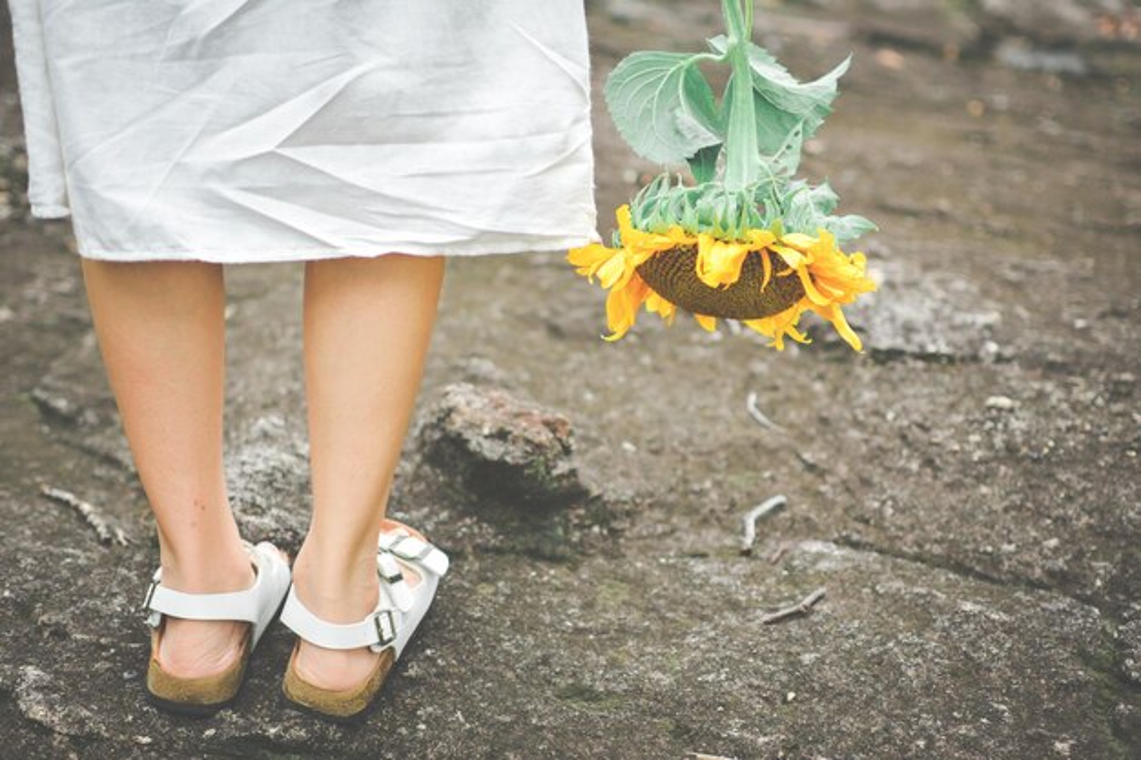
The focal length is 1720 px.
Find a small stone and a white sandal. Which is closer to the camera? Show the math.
Small stone: at (502, 447), depth ≈ 155.0 cm
White sandal: at (369, 629), depth ≈ 129.9 cm
Depths: 129.9 < 155.0
Closer to the camera: white sandal
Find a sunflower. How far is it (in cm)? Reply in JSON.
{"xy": [724, 270], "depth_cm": 112.0}
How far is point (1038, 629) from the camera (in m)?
1.423
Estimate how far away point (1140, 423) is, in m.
1.732
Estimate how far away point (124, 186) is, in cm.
113.4
